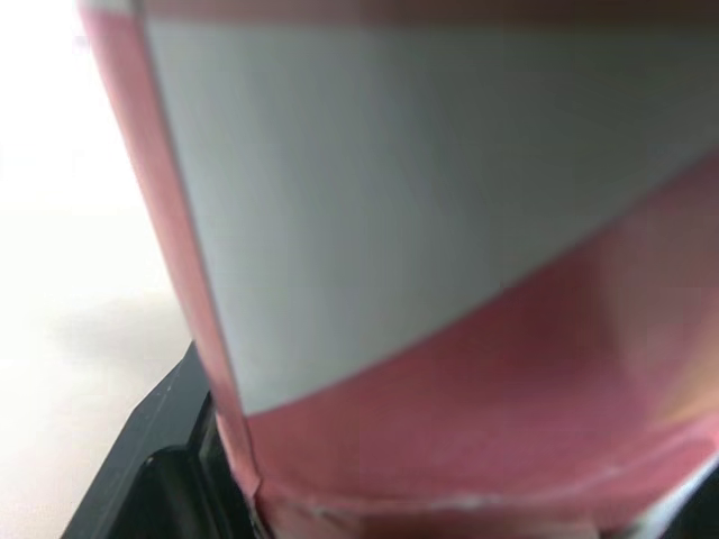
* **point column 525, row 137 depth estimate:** 0.047 m
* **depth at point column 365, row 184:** 0.048 m
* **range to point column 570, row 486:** 0.056 m
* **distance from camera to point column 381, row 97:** 0.047 m
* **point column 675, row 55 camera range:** 0.046 m
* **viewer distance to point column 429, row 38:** 0.046 m
